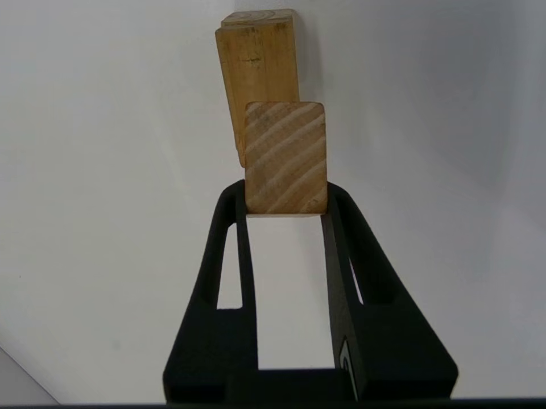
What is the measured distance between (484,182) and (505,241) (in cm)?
4.7

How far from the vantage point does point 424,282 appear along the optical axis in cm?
25.4

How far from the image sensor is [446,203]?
0.22 m

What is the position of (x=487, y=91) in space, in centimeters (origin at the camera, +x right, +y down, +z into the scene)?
(10.2, -5.4, 17.8)

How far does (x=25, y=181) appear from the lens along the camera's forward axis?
0.26 m

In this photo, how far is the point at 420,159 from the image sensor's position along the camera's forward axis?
203 millimetres

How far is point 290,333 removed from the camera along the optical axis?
0.31 m

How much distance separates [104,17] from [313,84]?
0.368 ft

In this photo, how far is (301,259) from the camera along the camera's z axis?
0.26m

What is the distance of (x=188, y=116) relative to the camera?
0.683ft

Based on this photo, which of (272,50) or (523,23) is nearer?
(272,50)

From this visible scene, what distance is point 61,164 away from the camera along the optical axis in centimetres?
24.2

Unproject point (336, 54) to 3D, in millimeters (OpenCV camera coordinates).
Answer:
(31, -72, 178)

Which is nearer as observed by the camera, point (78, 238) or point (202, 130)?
point (202, 130)

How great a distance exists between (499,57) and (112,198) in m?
0.24

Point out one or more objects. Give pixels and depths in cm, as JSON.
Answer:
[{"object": "triangular building block", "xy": [285, 157], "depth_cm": 10.7}]

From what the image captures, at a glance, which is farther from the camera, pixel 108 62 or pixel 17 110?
pixel 17 110

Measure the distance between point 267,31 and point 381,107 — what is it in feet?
0.27
